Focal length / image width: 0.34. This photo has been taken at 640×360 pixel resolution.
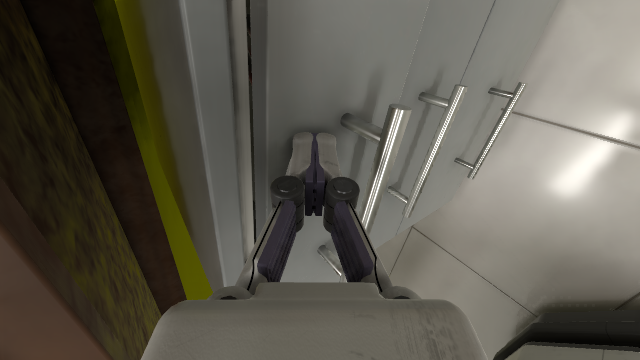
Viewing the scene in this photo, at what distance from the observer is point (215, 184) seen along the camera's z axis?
16.1cm

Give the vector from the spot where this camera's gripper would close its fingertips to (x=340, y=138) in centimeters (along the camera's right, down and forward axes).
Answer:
(1.8, -1.9, 2.9)

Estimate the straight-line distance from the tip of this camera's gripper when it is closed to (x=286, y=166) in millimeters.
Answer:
21

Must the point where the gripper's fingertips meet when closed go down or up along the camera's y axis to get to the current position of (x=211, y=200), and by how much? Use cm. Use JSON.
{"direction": "down", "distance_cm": 2.4}

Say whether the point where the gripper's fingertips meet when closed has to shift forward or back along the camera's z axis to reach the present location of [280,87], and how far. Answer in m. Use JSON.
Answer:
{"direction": "back", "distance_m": 0.018}

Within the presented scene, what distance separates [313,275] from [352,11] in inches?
8.94

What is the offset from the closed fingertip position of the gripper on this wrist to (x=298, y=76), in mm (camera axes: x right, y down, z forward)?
(-8, -43, -15)

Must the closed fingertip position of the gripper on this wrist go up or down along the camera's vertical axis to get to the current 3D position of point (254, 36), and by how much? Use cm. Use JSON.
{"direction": "up", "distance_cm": 5.8}

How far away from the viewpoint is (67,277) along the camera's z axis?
11.9 centimetres

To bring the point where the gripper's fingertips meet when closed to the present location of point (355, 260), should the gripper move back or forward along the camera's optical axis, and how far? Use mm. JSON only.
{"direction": "back", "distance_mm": 55}

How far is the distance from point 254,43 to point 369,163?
0.424ft

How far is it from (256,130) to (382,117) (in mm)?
100

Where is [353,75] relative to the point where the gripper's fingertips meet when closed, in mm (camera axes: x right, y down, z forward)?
(24, -54, 8)

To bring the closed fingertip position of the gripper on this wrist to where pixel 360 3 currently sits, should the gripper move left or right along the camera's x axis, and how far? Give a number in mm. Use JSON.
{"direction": "right", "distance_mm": 24}

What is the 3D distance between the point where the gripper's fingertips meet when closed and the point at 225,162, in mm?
64

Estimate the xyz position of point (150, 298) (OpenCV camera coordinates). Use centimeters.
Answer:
(-52.4, 36.6, 72.7)

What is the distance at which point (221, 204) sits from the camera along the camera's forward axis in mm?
172

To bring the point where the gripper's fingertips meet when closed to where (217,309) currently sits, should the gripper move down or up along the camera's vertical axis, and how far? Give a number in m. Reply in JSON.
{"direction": "down", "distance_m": 0.038}

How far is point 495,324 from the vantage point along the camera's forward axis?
0.629 metres

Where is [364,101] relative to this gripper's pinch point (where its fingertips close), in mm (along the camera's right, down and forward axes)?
(34, -44, 25)
